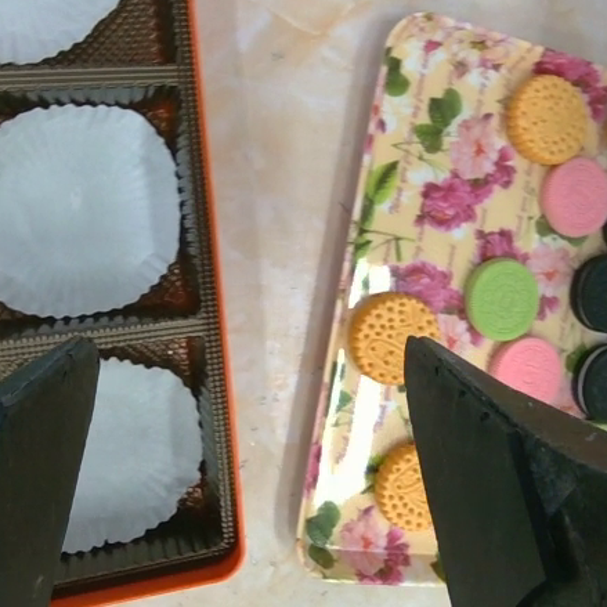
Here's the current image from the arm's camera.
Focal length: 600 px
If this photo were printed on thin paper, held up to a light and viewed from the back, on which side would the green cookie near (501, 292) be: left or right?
left

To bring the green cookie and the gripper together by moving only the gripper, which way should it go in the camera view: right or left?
right

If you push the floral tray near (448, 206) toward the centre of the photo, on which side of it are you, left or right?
right

